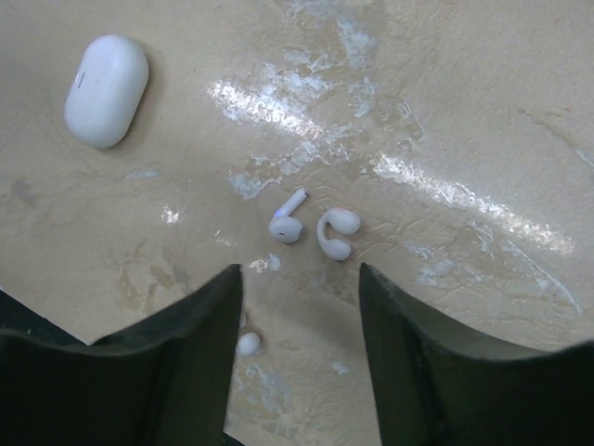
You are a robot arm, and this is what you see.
The direct distance between the surface at 196,264 and the surface at 226,212 works out to 1.5 in.
The direct distance between the surface at 449,51 and the surface at 135,295 works out to 9.1 in.
The direct distance between the surface at 111,306 and the surface at 325,406 works out to 5.8 in.
The z-distance from the camera to the surface at 196,264 is 8.7 in.
